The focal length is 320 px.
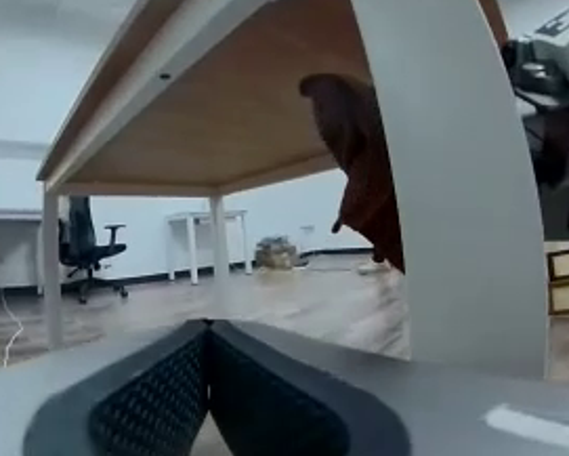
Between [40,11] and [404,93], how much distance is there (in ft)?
12.739

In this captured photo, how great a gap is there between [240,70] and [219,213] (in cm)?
101.0

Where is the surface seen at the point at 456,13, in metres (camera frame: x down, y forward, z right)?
(-0.076, 0.101, 0.069)

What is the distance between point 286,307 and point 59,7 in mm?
3586

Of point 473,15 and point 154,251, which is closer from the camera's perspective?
point 473,15

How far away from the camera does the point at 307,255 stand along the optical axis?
5.125 m

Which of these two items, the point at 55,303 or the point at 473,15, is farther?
the point at 55,303

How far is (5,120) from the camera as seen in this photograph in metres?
2.055

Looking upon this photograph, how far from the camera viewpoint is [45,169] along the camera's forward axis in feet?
2.310

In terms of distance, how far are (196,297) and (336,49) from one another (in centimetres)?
237.1

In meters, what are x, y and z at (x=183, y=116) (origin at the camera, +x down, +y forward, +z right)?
(-0.193, 0.508, -0.172)

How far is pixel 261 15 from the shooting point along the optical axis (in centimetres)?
27.2

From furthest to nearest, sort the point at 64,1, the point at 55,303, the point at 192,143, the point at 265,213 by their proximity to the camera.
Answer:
the point at 265,213
the point at 64,1
the point at 55,303
the point at 192,143

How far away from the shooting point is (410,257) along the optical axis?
130mm

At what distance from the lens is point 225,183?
4.267ft

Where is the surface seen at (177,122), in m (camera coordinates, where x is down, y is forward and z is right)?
(-0.192, 0.534, -0.193)

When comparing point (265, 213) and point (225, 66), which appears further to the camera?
point (265, 213)

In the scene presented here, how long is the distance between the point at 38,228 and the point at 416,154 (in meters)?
3.190

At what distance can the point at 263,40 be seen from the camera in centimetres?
32.0

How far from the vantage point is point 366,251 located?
15.467ft

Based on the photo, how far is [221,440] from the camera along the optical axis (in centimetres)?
72.2

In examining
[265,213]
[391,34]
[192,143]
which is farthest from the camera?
[265,213]

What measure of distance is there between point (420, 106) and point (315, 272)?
3347 millimetres
